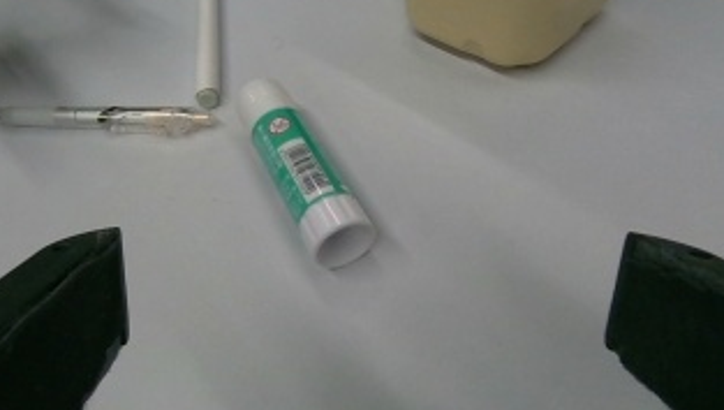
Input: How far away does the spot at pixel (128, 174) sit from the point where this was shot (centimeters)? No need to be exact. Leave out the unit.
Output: 24
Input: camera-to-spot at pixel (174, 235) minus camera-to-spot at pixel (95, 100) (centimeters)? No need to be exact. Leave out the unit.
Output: -7
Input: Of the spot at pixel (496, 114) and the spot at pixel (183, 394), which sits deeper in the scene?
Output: spot at pixel (496, 114)
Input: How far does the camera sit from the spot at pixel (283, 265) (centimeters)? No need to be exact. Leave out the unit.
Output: 20
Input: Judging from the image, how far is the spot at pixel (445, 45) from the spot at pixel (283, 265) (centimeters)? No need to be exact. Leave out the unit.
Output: 15
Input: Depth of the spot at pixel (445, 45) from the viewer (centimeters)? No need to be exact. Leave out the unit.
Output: 26
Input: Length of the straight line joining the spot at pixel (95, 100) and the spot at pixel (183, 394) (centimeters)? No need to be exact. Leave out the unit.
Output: 19
